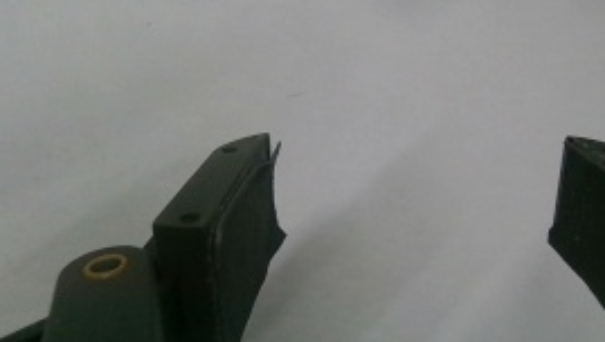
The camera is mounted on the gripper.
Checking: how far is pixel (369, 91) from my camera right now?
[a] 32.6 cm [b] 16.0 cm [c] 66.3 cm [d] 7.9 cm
b
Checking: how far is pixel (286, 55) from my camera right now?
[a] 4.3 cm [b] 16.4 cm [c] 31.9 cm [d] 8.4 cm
b
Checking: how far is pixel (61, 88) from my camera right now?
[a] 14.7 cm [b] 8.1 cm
a
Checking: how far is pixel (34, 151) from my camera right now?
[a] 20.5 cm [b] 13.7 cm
b
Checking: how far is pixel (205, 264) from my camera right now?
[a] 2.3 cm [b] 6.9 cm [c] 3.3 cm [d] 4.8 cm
b
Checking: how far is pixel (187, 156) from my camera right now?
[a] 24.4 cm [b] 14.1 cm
b
